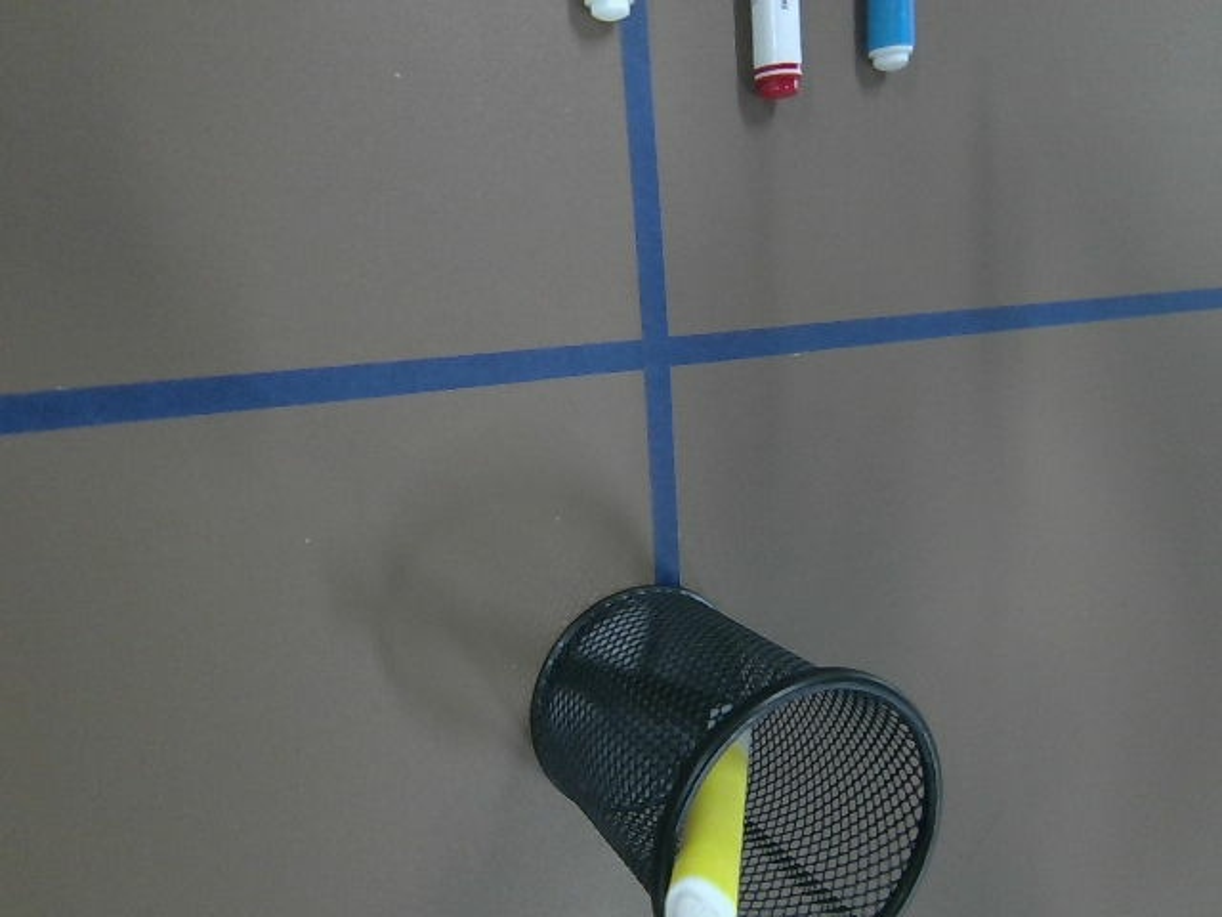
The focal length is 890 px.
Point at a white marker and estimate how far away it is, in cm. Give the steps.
Position in the image: (778, 77)
Edge pixels: (753, 50), (800, 48)
Size in the image = √((800 - 753)² + (50 - 48)²) = 47 px
True size ≈ 1.5 cm
Depth = focal length · true size / size in the image = 890 · 1.5 / 47 = 28.4 cm
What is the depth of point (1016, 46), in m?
0.349
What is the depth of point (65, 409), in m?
0.228
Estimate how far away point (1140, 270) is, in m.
0.398
